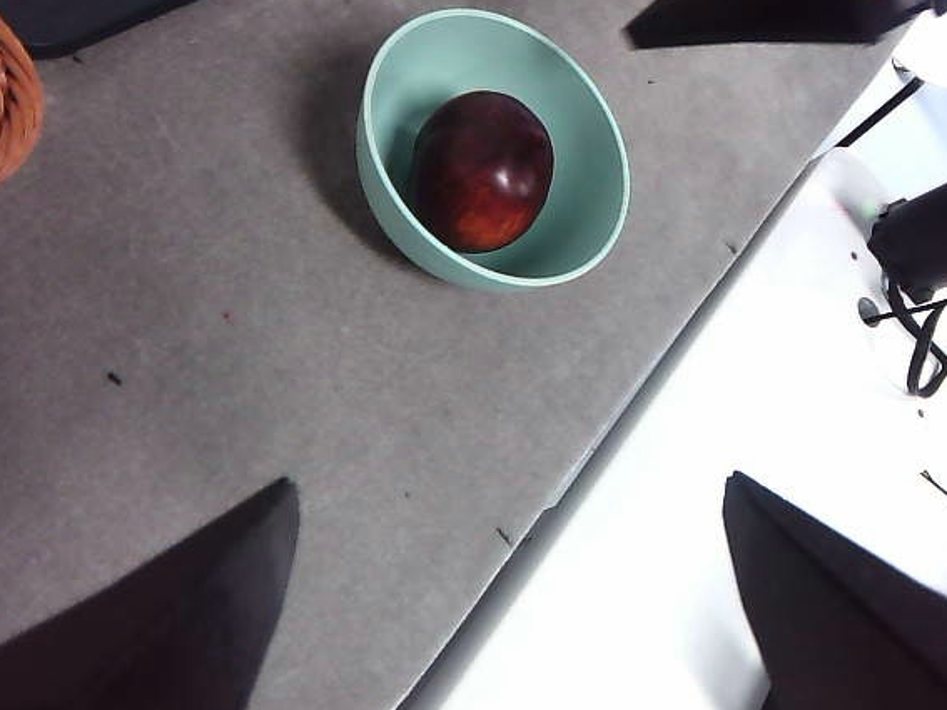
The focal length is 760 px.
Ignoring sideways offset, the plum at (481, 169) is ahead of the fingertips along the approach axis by 0.19m.
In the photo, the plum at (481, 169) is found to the left of the gripper.
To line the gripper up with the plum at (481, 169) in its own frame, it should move 0.01m left and 0.02m up.
